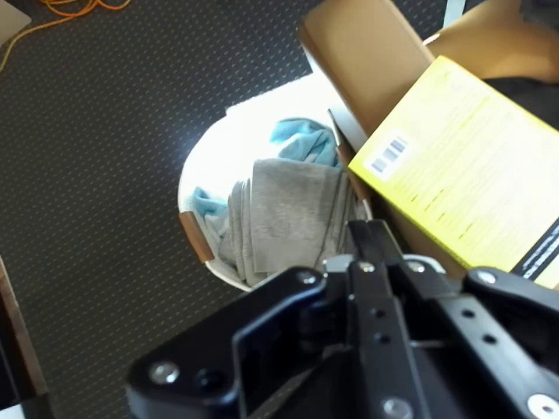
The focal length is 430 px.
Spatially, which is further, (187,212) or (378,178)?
(187,212)

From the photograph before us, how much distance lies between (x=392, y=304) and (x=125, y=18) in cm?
158.4

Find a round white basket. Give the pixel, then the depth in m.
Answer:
(223, 152), 0.926 m

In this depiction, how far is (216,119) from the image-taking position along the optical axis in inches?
50.88

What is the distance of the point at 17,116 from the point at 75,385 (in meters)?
0.919

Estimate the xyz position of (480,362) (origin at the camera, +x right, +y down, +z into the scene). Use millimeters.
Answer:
(39, 30, 81)

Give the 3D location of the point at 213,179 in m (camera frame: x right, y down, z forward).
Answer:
(-0.142, -0.065, 0.932)

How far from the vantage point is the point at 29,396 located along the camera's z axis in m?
1.284

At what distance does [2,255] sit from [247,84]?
990 mm

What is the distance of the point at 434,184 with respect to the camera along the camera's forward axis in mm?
392

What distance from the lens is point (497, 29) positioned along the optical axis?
2.110 ft

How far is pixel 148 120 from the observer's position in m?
1.358

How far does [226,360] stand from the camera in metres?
0.091

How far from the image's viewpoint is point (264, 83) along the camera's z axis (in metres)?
1.265

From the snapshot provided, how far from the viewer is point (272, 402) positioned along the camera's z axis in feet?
0.364

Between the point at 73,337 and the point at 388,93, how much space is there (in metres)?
1.252

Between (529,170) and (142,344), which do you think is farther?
(142,344)
